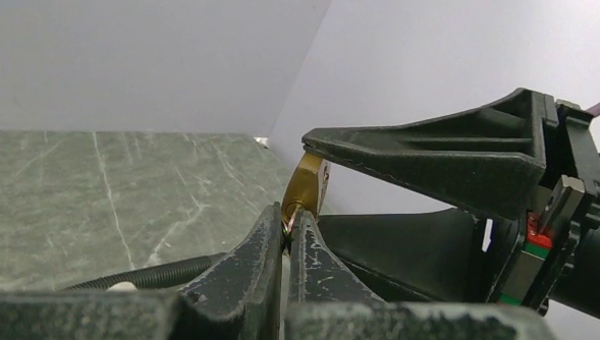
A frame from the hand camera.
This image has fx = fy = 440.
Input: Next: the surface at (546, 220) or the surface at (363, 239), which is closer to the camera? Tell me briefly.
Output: the surface at (546, 220)
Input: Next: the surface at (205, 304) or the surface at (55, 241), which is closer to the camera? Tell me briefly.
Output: the surface at (205, 304)
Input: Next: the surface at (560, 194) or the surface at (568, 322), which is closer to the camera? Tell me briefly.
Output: the surface at (560, 194)
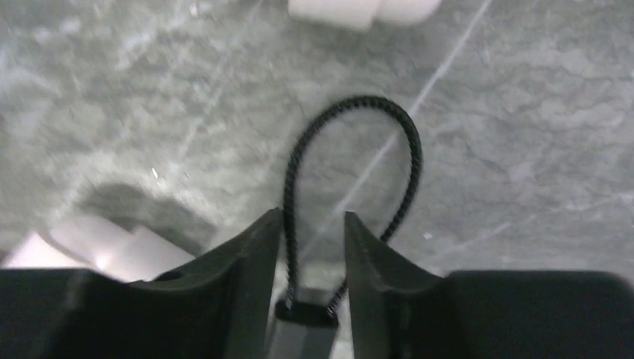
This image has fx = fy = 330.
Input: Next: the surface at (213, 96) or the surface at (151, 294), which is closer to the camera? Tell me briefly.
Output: the surface at (151, 294)
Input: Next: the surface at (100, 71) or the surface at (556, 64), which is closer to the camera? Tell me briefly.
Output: the surface at (100, 71)
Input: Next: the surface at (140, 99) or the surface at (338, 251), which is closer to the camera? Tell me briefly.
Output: the surface at (140, 99)
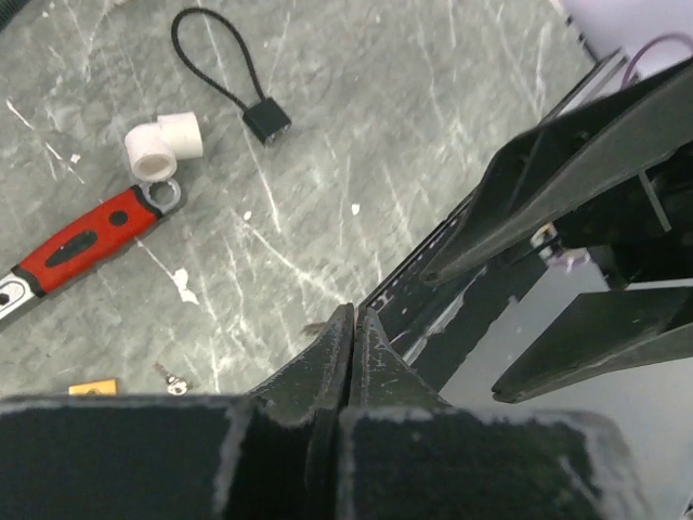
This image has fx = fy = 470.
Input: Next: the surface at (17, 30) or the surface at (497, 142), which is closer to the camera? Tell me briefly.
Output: the surface at (17, 30)
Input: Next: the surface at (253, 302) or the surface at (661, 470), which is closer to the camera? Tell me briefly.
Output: the surface at (253, 302)
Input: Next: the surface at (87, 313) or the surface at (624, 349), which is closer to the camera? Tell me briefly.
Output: the surface at (624, 349)
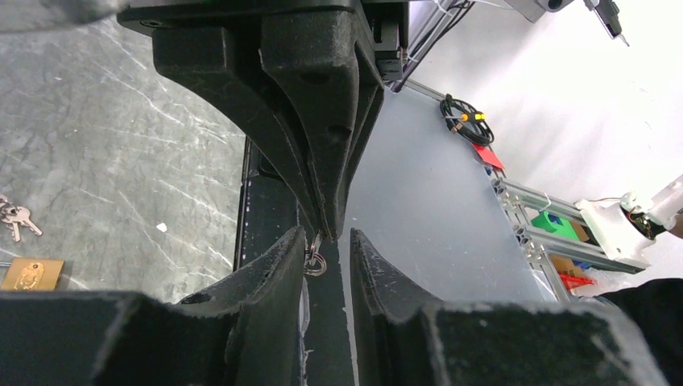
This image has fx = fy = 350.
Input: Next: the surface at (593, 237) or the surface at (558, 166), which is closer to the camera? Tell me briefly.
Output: the surface at (593, 237)
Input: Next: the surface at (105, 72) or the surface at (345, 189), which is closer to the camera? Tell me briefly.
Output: the surface at (345, 189)
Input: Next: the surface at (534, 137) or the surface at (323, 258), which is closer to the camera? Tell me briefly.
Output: the surface at (323, 258)
